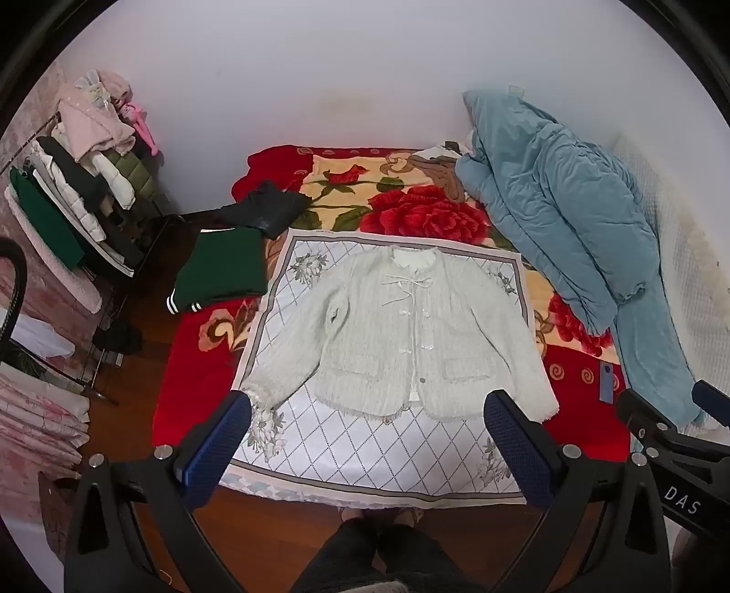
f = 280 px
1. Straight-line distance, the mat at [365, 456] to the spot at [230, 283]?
63.4cm
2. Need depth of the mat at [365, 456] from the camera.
59.7cm
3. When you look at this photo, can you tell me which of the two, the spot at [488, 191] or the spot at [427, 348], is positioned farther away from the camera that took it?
the spot at [488, 191]
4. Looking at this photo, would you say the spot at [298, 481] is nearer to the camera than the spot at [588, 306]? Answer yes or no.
yes
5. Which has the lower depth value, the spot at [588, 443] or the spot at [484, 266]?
the spot at [588, 443]
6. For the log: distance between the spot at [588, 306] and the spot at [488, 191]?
56.5cm
